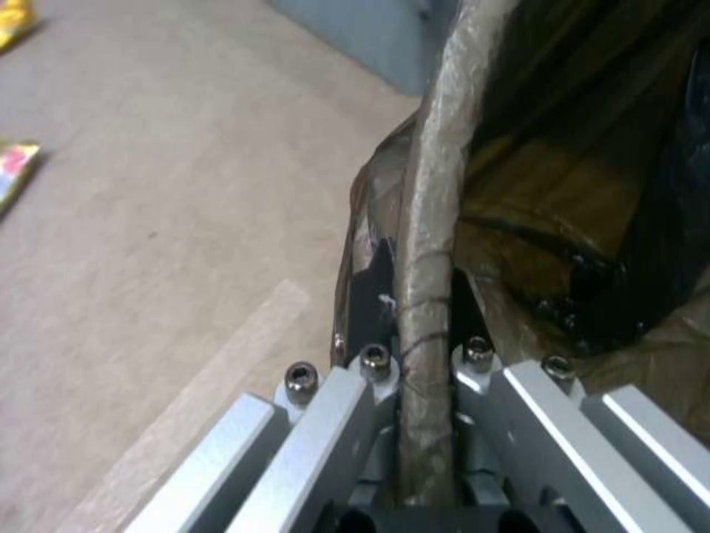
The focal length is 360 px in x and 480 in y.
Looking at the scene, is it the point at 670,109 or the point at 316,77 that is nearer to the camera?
the point at 670,109

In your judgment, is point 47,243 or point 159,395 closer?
point 159,395

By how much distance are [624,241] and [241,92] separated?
62.4 centimetres

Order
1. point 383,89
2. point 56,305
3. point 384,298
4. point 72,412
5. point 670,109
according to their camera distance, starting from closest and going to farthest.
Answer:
1. point 384,298
2. point 670,109
3. point 72,412
4. point 56,305
5. point 383,89

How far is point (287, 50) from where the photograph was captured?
718 millimetres

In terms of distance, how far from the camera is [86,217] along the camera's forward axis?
0.543 metres

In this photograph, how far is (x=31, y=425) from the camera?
0.407m

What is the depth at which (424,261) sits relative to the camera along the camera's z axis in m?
0.105

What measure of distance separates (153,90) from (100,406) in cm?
45.9

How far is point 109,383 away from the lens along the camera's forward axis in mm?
429

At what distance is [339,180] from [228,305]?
0.218 m

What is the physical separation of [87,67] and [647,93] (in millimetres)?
888

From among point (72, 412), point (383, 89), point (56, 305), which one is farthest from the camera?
point (383, 89)

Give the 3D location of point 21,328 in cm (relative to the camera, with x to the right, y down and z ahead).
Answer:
(-42.4, 5.1, 46.2)

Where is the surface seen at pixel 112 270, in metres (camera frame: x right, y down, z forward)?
(-0.331, -0.004, 0.499)

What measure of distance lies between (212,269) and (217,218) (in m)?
0.069

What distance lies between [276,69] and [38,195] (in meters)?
0.419

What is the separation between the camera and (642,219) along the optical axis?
0.216 m

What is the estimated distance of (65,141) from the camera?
2.027ft

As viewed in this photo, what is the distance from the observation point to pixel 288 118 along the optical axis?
631 millimetres

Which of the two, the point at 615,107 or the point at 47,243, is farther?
the point at 47,243

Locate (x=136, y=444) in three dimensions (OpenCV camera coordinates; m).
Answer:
(-0.237, 0.139, 0.397)

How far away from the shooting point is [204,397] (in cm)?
42.0
